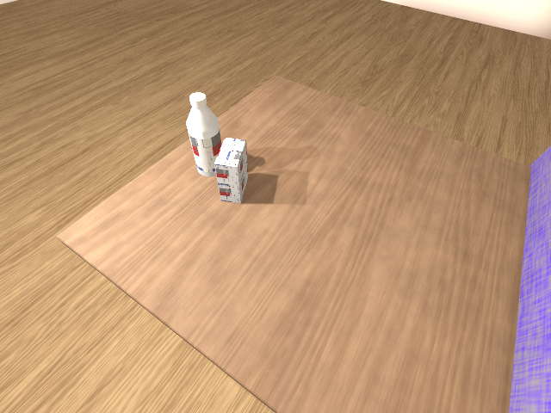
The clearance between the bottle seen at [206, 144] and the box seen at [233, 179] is 21 mm.
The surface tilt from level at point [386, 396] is 0 deg.
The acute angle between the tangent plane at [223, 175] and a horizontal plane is 90 deg.
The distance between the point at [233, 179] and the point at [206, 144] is 99 mm.
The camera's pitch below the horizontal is 52 deg.
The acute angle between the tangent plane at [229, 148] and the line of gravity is 90 deg.
